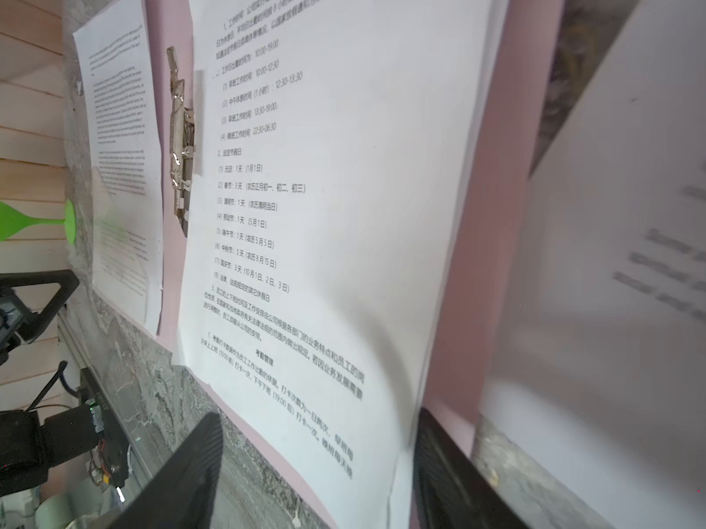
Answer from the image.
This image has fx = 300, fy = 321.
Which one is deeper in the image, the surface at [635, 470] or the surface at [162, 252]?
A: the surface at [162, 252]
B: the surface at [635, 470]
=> A
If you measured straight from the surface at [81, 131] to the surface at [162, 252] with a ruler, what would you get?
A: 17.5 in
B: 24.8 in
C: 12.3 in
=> C
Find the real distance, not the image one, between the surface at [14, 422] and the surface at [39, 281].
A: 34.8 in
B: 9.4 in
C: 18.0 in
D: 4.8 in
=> B
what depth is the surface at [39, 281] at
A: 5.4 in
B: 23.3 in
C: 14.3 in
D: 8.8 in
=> D
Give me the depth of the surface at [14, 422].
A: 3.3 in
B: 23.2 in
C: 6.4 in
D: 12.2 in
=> D
